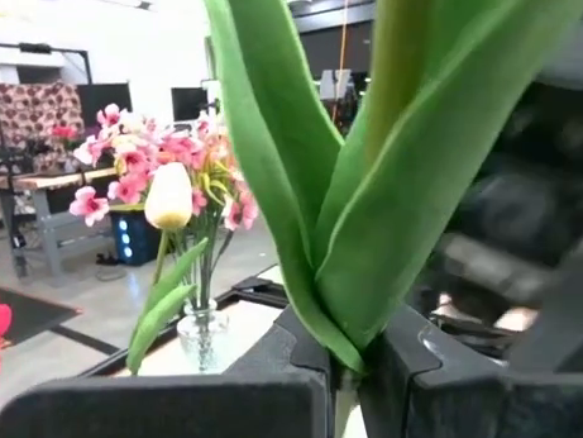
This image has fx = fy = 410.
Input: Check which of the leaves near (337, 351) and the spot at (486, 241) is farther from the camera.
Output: spot at (486, 241)
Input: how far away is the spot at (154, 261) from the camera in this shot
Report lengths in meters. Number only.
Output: 3.65
